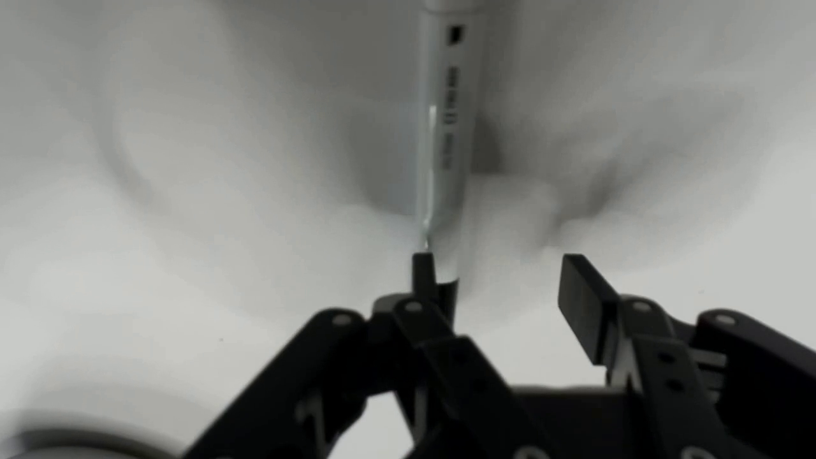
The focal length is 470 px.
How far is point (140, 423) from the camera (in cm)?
29.4
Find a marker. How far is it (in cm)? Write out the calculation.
Location: (451, 109)
Endpoints: (418, 140), (472, 141)
Size in pixels = √((472 - 418)² + (141 - 140)²) = 54 px
Physical size ≈ 1.8 cm
Distance from the camera = focal length × physical size / size in pixels = 470 × 1.8 / 54 = 15.7 cm
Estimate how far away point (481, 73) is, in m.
0.145
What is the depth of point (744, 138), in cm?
15.7
